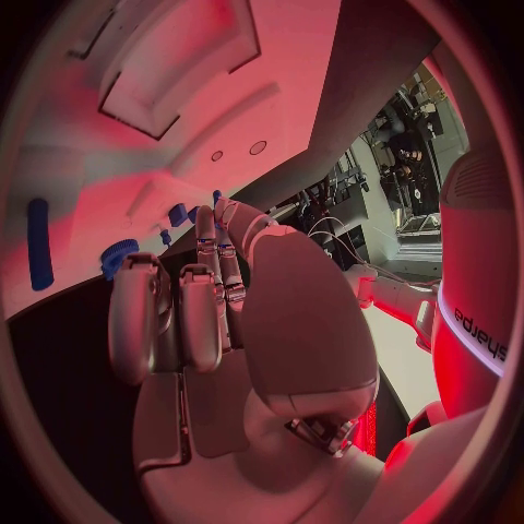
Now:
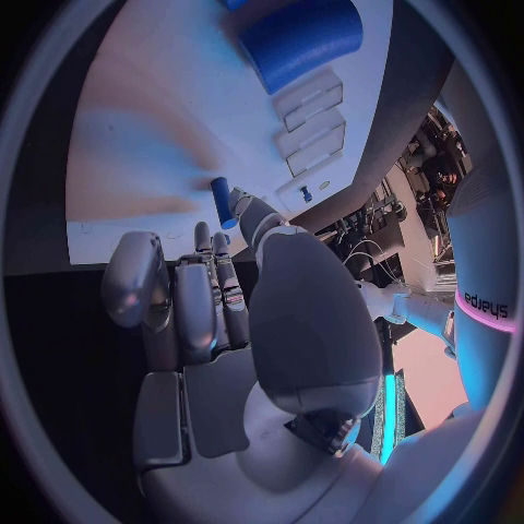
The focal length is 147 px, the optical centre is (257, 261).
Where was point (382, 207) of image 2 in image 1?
[346, 179]
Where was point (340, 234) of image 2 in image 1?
[302, 205]
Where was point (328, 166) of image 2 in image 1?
[256, 111]
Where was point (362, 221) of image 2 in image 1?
[325, 193]
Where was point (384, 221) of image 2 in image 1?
[348, 192]
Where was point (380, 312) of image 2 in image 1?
hidden
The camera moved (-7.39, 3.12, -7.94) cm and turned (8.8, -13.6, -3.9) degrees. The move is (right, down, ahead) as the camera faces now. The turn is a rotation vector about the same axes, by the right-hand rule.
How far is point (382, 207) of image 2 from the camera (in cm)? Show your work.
Same point in image 1: (346, 179)
Lens distortion: too large to triangulate
Estimated depth ≈ 113.9 cm
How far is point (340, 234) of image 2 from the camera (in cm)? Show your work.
Same point in image 1: (302, 205)
Lens distortion: too large to triangulate
Estimated depth ≈ 143.3 cm
